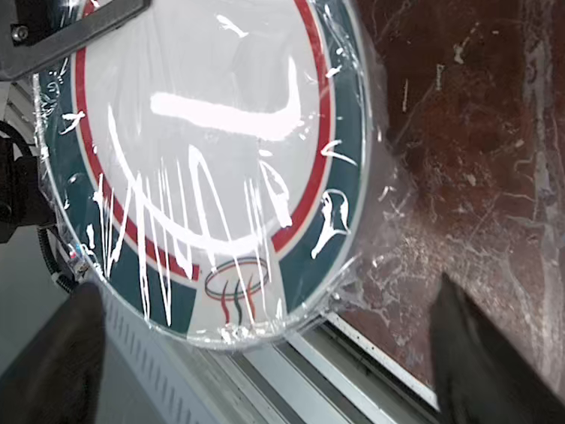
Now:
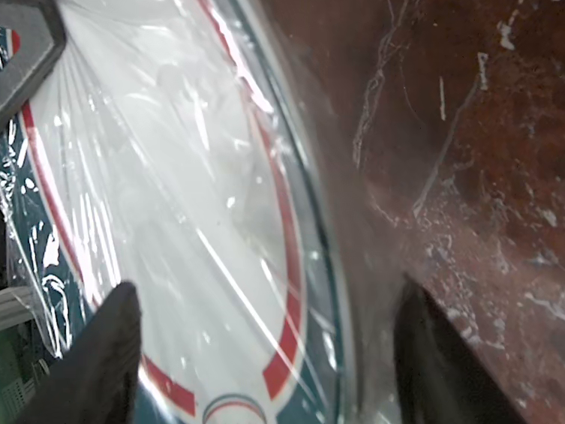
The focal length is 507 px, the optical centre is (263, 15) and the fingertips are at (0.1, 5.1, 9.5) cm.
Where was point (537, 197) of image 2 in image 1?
[464, 166]
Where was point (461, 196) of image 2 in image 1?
[409, 167]
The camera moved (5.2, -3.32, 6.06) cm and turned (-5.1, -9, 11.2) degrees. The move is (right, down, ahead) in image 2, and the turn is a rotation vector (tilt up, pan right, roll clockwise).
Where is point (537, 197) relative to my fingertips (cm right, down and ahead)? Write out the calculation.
Same point in image 1: (464, 166)
Lens distortion: small
With the camera's turn undone = (464, 166) rotated by (5.1, 9, -11.2) degrees = (581, 76)
Disparity in y = 76 - 197 = -121 px
Pixels from centre = 76 - 15 = 61 px
Depth = (focal length × move down - pixels from centre × move ahead) / disparity = (507 × (-3.32) - 61 × 6.06) / (-121) = (-1683.24 - 369.66) / (-121) = -2052.9 / (-121) = 17.0 cm
Right of the camera ≈ 9.3 cm
Down from the camera ≈ 5.7 cm
From the fingertips = (right, down, depth) - fingertips = (9.3, 5.7, 17.0) - (0.1, 5.1, 9.5) = (9.2, 0.6, 7.5) cm
Between the fingers? no
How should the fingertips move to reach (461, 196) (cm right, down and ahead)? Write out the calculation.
Same point in image 1: (409, 167)
Lens distortion: small
With the camera's turn undone = (409, 167) rotated by (5.1, 9, -11.2) degrees = (520, 87)
Disparity in y = 87 - 196 = -109 px
Pixels from centre = 87 - 15 = 72 px
Depth = (focal length × move down - pixels from centre × move ahead) / disparity = (507 × (-3.32) - 72 × 6.06) / (-109) = (-1683.24 - 436.32) / (-109) = -2119.56 / (-109) = 19.4 cm
Right of the camera ≈ 7.6 cm
Down from the camera ≈ 6.5 cm
From the fingertips = (right, down, depth) - fingertips = (7.6, 6.5, 19.4) - (0.1, 5.1, 9.5) = (7.5, 1.4, 9.9) cm
Between the fingers? no
